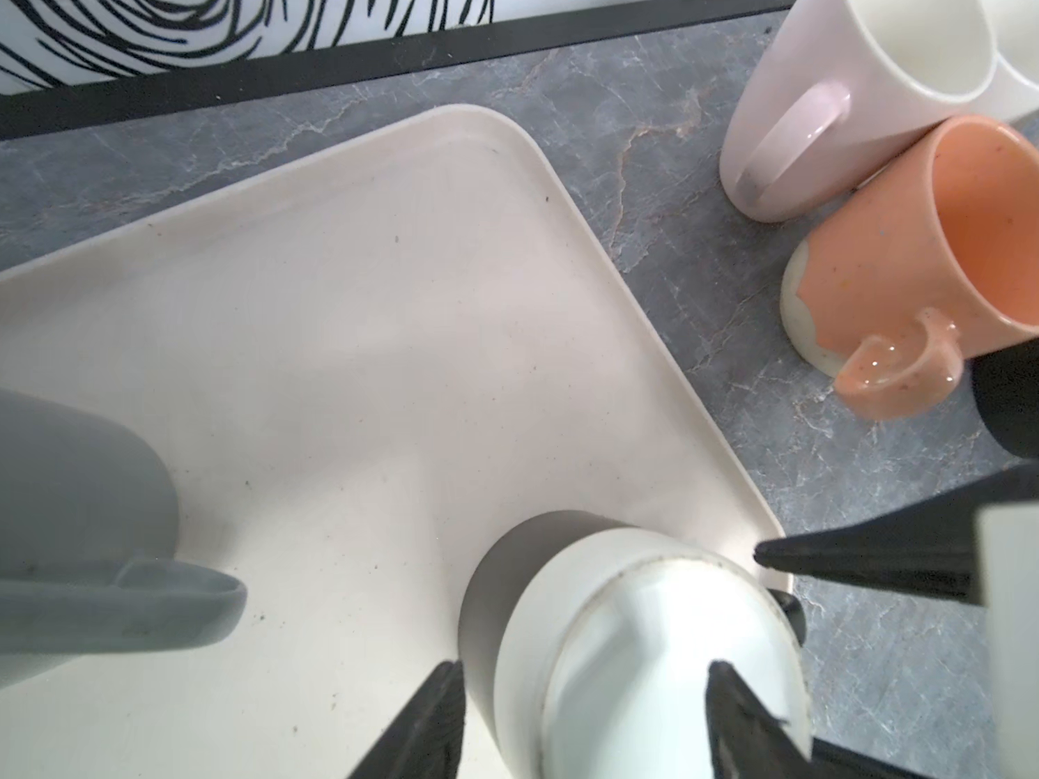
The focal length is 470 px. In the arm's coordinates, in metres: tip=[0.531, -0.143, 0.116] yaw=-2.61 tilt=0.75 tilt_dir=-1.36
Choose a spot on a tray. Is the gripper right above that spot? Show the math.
Tray: pixel (374, 345)
Going straight down, the gripper lands at: (580, 684)
Error right in the image ~ -0.060 m
Error up in the image ~ 0.100 m
Image right, in the arm's axes = (cos(yaw), sin(yaw)) = (cos(-2.61), sin(-2.61)) = (-0.862, -0.507)
Image up, in the arm's axes = (-sin(yaw), cos(yaw)) = (0.507, -0.862)
Move = error right * image right + error up * image up = -0.060 * (-0.862, -0.507) + 0.100 * (0.507, -0.862) = (0.102, -0.056) m
New position = tip + move = (0.531, -0.143) + (0.102, -0.056) = (0.633, -0.199) m
Length of the move = sqrt(0.102**2 + (-0.056)**2) = 0.116 m
Lined up (within 0.02 m)? 0.116 >= 0.02, so no
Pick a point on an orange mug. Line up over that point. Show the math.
Orange mug: pixel (936, 273)
Going straight down, the gripper lands at: (580, 684)
Error right in the image ~ 0.145 m
Error up in the image ~ 0.118 m
Image right, in the arm's axes = (cos(yaw), sin(yaw)) = (cos(-2.61), sin(-2.61)) = (-0.862, -0.507)
Image up, in the arm's axes = (-sin(yaw), cos(yaw)) = (0.507, -0.862)
Move = error right * image right + error up * image up = 0.145 * (-0.862, -0.507) + 0.118 * (0.507, -0.862) = (-0.065, -0.175) m
New position = tip + move = (0.531, -0.143) + (-0.065, -0.175) = (0.466, -0.318) m
Length of the move = sqrt((-0.065)**2 + (-0.175)**2) = 0.187 m
Lined up before moving (within 0.02 m)? 0.187 >= 0.02, so no
